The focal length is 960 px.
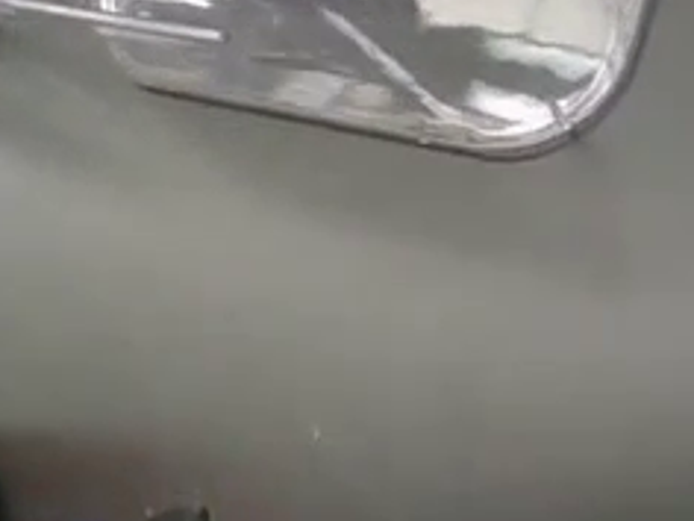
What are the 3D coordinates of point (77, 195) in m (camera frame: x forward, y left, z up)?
(0.272, 0.074, 0.017)

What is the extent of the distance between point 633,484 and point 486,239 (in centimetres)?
6.4

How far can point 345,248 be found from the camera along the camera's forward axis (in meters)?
0.24

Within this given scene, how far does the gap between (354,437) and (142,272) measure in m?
0.08

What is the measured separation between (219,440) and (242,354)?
0.074 feet

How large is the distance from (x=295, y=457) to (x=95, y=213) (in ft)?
0.30

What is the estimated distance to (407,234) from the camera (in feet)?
0.75

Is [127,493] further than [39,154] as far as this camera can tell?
No

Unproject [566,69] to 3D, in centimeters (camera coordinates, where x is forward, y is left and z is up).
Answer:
(22.1, -5.0, 4.3)

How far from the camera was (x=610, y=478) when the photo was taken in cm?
20.0

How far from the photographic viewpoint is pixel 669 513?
0.19 metres

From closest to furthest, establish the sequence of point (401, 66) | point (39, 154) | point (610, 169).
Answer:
1. point (610, 169)
2. point (401, 66)
3. point (39, 154)

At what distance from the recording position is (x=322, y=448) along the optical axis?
22.9cm

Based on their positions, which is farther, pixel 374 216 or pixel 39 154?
pixel 39 154

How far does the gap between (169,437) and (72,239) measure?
0.06 meters

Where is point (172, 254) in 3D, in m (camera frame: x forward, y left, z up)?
(0.256, 0.046, 0.001)

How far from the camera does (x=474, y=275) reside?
221 mm

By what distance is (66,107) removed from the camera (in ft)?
0.92

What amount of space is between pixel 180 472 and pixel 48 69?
0.405ft

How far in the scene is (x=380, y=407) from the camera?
0.736ft

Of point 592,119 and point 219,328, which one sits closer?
point 592,119

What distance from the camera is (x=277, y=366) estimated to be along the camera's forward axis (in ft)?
0.78

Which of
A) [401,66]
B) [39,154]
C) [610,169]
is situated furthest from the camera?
[39,154]
